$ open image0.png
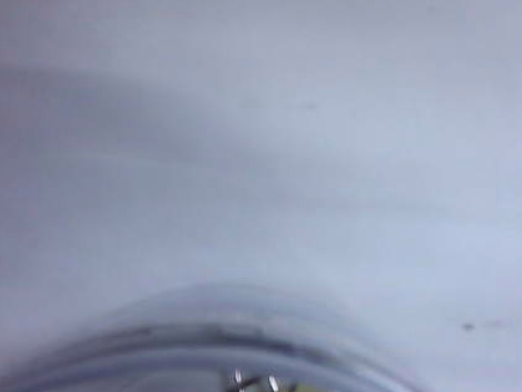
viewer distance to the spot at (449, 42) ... 0.13 meters
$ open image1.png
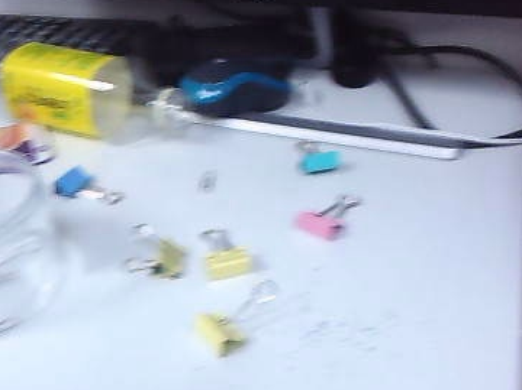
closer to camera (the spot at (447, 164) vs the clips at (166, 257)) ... the clips at (166, 257)
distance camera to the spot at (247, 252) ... 0.40 meters
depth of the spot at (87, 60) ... 0.51 meters
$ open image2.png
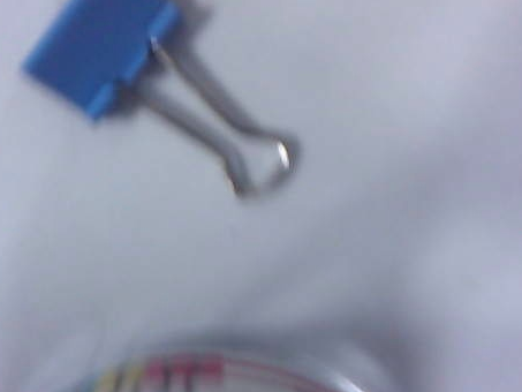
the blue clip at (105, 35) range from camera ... 0.09 meters
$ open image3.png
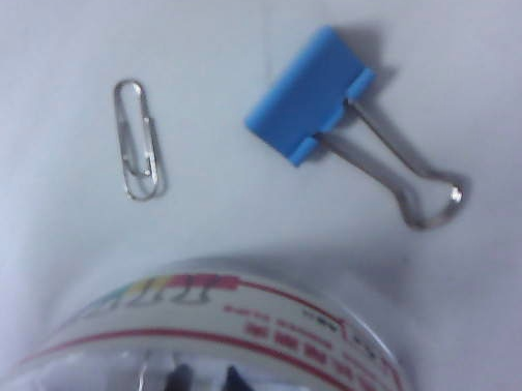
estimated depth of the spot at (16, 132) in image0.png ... 0.13 meters
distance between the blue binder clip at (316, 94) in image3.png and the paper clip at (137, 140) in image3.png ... 0.04 meters
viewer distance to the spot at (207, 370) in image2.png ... 0.10 meters
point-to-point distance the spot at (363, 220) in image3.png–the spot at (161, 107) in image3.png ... 0.05 meters
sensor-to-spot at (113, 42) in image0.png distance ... 0.13 meters
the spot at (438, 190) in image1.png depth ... 0.45 meters
